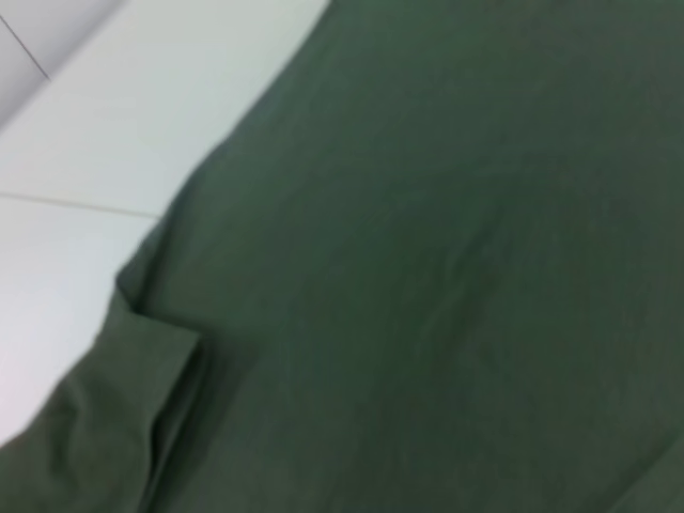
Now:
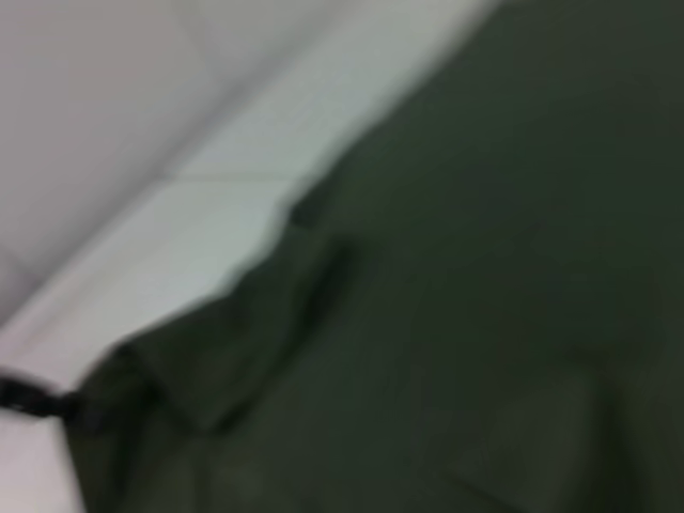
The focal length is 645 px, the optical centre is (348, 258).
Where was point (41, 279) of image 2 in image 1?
out of view
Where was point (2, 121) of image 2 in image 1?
out of view
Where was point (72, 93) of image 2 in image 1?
out of view
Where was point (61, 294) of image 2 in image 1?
out of view
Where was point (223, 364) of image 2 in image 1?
out of view
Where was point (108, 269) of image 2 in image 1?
out of view
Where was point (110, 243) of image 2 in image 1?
out of view
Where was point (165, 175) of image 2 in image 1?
out of view
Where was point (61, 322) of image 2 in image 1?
out of view
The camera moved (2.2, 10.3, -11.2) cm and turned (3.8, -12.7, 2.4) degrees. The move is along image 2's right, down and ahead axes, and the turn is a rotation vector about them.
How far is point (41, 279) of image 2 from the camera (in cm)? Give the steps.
In image 1: out of view, so can't triangulate
Depth by eye ≈ 84.6 cm
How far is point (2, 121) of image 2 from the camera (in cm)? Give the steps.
In image 1: out of view, so can't triangulate
Depth by eye ≈ 78.5 cm
